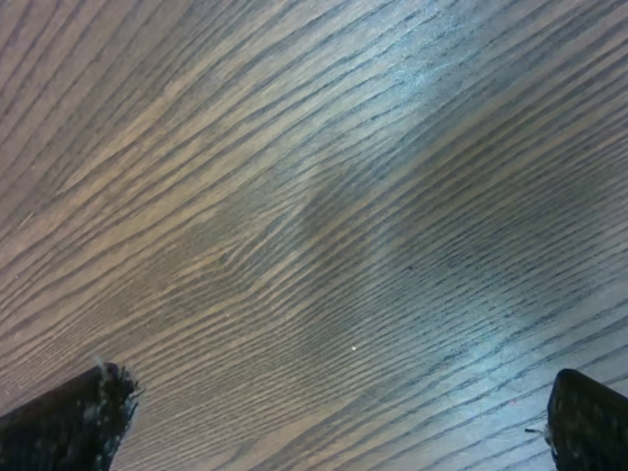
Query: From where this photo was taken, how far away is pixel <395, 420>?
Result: approximately 20 cm
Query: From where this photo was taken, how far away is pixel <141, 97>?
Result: approximately 19 cm
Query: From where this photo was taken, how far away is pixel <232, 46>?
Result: approximately 17 cm
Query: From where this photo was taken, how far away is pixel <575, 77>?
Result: approximately 14 cm
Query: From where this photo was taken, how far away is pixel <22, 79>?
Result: approximately 21 cm
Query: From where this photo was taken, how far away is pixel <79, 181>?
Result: approximately 22 cm
